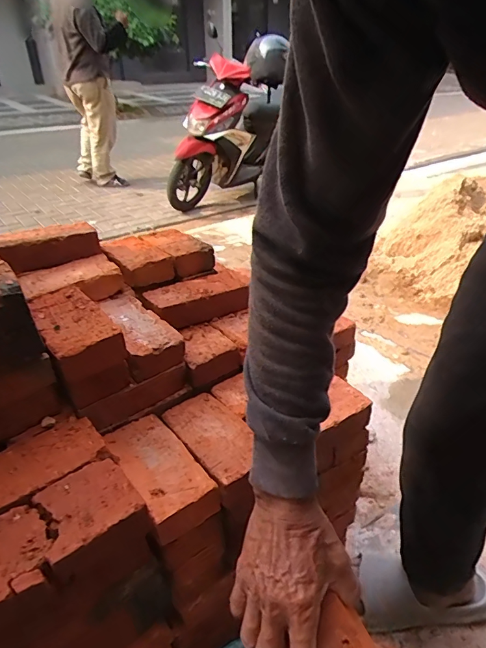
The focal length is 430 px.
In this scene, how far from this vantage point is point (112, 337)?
0.500m

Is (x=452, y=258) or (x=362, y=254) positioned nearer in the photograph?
(x=362, y=254)

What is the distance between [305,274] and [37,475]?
0.333 meters

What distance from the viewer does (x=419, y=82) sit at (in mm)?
247

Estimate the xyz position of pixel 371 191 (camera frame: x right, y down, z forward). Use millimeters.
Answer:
(87, -90, 288)

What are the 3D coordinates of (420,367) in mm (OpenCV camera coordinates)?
(529, 131, 1272)

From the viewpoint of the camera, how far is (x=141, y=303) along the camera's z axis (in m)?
0.653

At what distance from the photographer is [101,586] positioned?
0.412 m

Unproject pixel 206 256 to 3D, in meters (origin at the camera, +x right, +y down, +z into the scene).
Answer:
(-0.064, -0.118, 0.744)

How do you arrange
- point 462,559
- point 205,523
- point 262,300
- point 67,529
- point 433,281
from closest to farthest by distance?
point 262,300 → point 67,529 → point 205,523 → point 462,559 → point 433,281

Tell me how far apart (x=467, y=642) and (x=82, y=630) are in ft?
1.967

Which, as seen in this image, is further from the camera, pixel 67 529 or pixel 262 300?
pixel 67 529

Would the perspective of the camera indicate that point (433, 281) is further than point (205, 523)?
Yes

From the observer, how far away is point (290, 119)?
27.2 cm

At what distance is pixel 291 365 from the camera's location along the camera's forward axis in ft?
1.159

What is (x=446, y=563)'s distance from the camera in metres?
0.588

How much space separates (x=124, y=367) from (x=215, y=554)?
0.825ft

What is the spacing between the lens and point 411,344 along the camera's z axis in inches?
54.14

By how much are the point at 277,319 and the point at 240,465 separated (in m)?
0.227

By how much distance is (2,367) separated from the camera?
17.22 inches

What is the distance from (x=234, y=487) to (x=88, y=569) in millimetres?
166

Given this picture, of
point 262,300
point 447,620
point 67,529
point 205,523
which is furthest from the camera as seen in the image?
point 447,620
